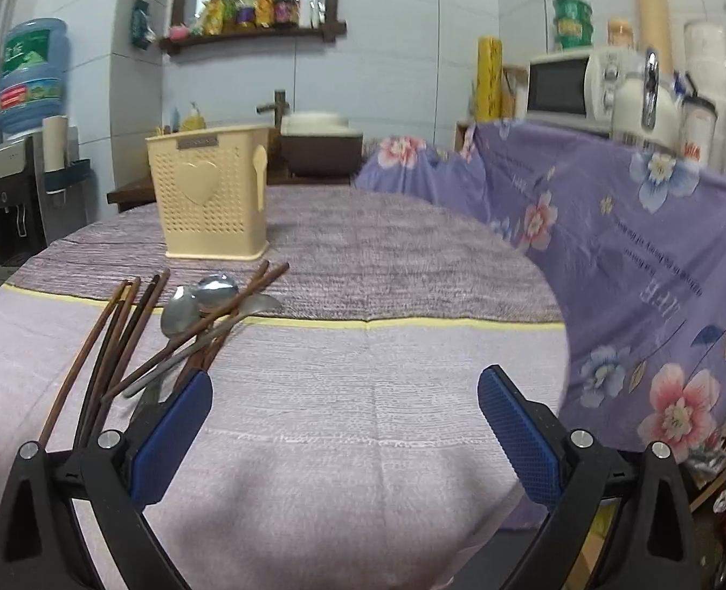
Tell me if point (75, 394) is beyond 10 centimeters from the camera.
yes
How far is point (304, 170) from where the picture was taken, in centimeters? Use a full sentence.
Point (304, 170) appears at a camera distance of 86.6 centimeters.
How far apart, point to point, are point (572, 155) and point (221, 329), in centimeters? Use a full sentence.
The Euclidean distance from point (572, 155) to point (221, 329) measures 79.8 centimeters.
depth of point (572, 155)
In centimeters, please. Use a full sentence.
The distance from the camera to point (572, 155) is 61.9 centimeters.
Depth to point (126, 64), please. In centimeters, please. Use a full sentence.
The depth of point (126, 64) is 72.4 centimeters.
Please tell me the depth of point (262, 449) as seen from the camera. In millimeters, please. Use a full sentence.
Point (262, 449) lies at roughly 162 millimeters from the camera.
